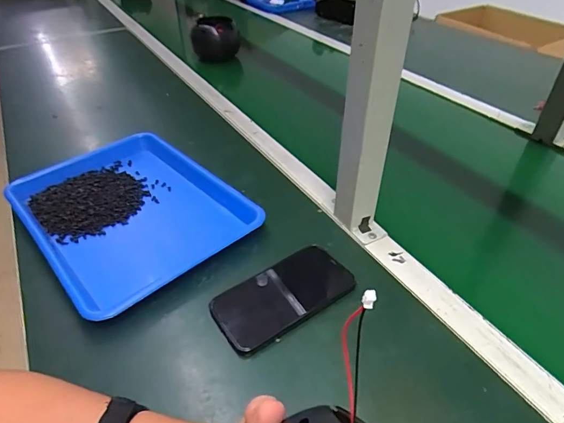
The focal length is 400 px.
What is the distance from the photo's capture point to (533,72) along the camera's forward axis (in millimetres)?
1320

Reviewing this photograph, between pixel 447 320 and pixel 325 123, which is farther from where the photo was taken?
pixel 325 123

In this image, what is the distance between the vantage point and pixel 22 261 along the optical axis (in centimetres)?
48.4

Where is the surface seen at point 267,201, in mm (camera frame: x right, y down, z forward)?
(-21, -15, 592)

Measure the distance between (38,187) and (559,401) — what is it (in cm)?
71.4

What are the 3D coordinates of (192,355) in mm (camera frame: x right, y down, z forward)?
(-92, 147, 403)

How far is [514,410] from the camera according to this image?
1.213 feet

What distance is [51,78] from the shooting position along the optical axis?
1.142 metres

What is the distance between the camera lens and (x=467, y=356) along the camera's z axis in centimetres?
40.7

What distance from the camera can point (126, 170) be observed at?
65.2 centimetres

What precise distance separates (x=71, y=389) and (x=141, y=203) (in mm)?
302

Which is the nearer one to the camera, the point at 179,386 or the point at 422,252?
the point at 179,386

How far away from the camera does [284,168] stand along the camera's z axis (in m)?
0.643

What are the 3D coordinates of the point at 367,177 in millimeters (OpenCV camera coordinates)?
(103, -42, 491)

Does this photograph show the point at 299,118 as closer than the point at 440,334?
No

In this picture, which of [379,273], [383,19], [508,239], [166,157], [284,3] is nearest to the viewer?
[383,19]

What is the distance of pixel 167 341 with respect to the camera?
41.8 cm

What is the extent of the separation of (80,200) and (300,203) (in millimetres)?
323

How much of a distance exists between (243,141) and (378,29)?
1.304ft

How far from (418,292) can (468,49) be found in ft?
3.613

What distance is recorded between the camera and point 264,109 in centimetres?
110.9

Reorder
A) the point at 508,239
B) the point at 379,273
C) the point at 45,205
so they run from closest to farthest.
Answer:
the point at 379,273 < the point at 45,205 < the point at 508,239

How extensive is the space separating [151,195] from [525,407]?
0.524 metres
